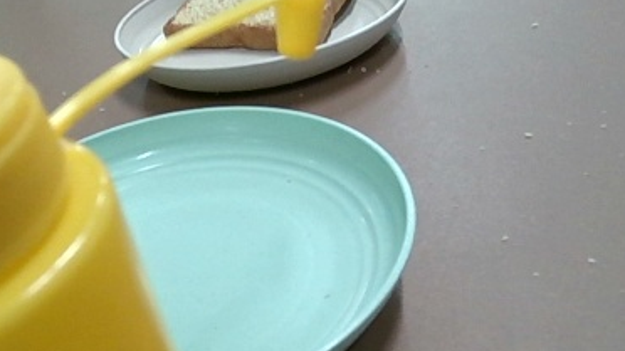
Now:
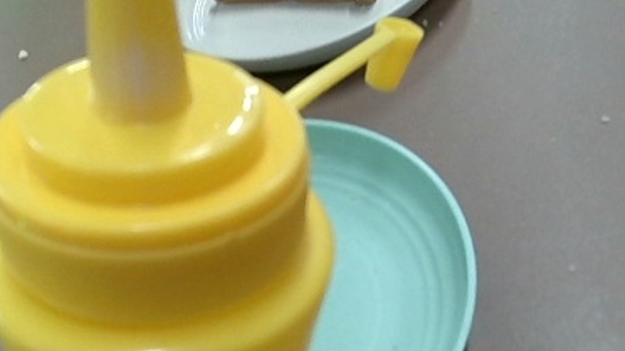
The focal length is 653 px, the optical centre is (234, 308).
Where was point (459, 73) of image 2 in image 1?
[394, 103]
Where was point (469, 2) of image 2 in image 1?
[403, 59]
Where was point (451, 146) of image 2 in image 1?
[386, 151]
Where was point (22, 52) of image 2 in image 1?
out of view
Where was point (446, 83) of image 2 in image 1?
[381, 109]
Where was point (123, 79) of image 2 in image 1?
moved
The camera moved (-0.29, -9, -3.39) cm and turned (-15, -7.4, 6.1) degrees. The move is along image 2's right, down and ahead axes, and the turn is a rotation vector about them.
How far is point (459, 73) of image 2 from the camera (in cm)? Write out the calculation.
Same point in image 1: (394, 103)
Lens distortion: small
Corrected for the turn = (394, 103) rotated by (15, 7.4, -6.1) degrees = (479, -146)
Disparity in y = -146 - 73 = -219 px
Pixels from centre = -146 - 308 = -454 px
Depth = (focal length × move down - pixels from centre × move ahead) / disparity = (653 × (-9) - (-454) × (-3.39)) / (-219) = (-5877 - 1539.06) / (-219) = -7416.06 / (-219) = 33.9 cm
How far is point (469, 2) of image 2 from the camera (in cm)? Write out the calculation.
Same point in image 1: (403, 59)
Lens distortion: small
Corrected for the turn = (403, 59) rotated by (15, 7.4, -6.1) degrees = (489, -209)
Disparity in y = -209 - 2 = -211 px
Pixels from centre = -209 - 308 = -517 px
Depth = (focal length × move down - pixels from centre × move ahead) / disparity = (653 × (-9) - (-517) × (-3.39)) / (-211) = (-5877 - 1752.63) / (-211) = -7629.63 / (-211) = 36.2 cm
